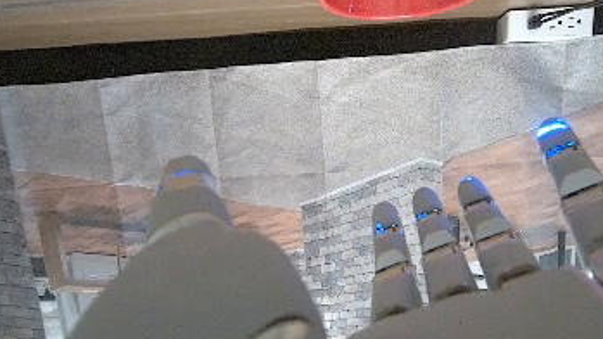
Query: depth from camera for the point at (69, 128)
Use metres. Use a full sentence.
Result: In camera coordinates, the point at (69, 128) has a depth of 0.865m.
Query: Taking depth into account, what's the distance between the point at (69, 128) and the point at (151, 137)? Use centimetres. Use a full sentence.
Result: distance from the point at (69, 128) to the point at (151, 137) is roughly 17.6cm
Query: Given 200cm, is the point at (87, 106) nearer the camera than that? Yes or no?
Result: yes
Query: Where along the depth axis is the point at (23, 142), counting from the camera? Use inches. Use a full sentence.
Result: Seen from the camera, the point at (23, 142) lies at a depth of 35.2in.
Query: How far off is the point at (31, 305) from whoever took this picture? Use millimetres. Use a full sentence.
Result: The camera is separated from the point at (31, 305) by 945mm.
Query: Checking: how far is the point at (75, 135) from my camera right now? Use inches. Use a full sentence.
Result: Along the camera's viewing axis, the point at (75, 135) is 34.0in out.
